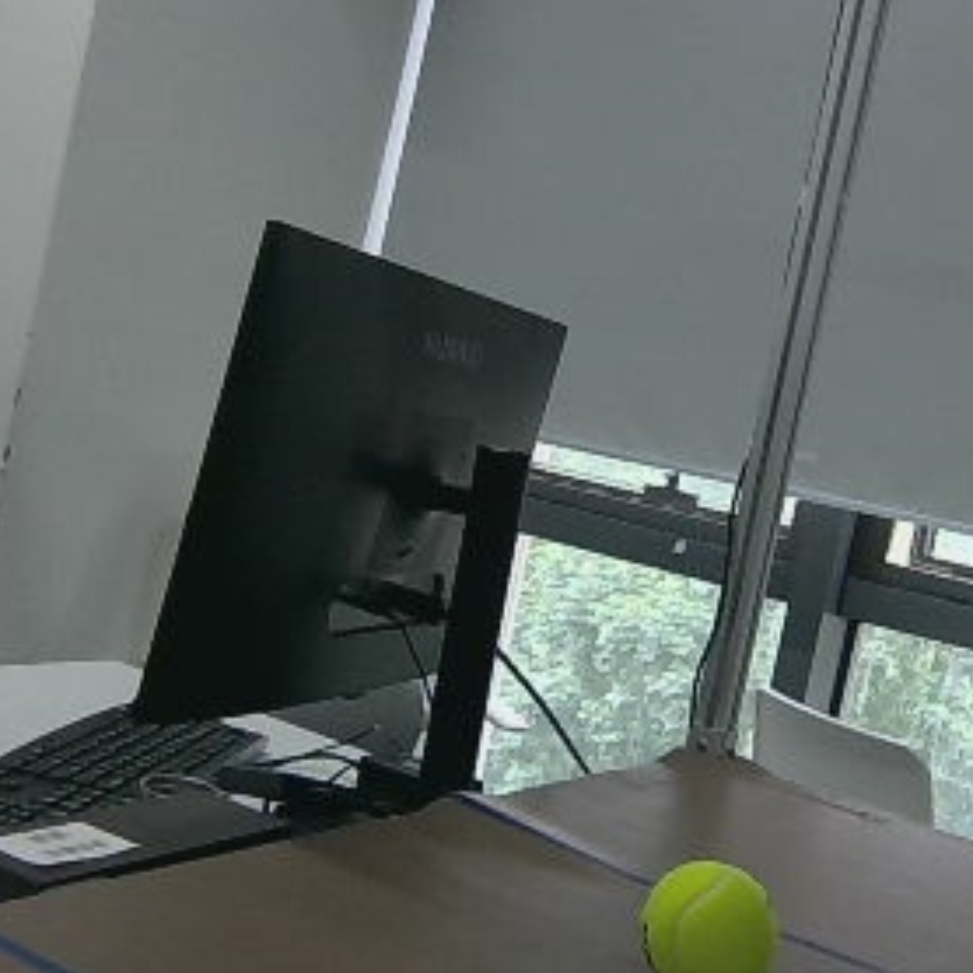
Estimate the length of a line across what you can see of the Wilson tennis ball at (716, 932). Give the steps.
Real size ≈ 6.5 cm
Opposite edges: (642, 932), (775, 932)
Size in the image = 775 − 642 = 133 px
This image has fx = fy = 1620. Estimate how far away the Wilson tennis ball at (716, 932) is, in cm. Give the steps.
Depth = focal length × real size ÷ size in the image = 1620 × 6.5 ÷ 133 = 79.2 cm
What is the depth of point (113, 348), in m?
2.27
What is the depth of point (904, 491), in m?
2.47
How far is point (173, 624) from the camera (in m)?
0.95
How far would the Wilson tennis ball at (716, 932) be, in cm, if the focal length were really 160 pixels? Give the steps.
Depth = focal length × real size ÷ size in the image = 160 × 6.5 ÷ 133 = 7.8 cm
